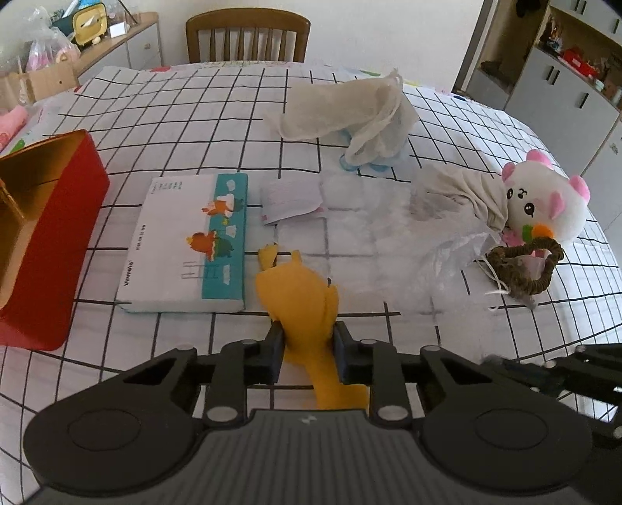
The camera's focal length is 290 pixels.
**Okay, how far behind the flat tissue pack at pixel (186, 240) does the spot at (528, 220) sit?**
4.0 cm

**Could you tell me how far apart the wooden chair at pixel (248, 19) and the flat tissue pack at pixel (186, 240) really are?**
98.1 cm

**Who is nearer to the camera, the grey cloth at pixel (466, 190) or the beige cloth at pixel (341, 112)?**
the grey cloth

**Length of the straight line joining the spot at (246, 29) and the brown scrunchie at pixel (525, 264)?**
109.4 cm

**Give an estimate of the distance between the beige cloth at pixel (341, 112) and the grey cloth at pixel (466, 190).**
14.9 cm

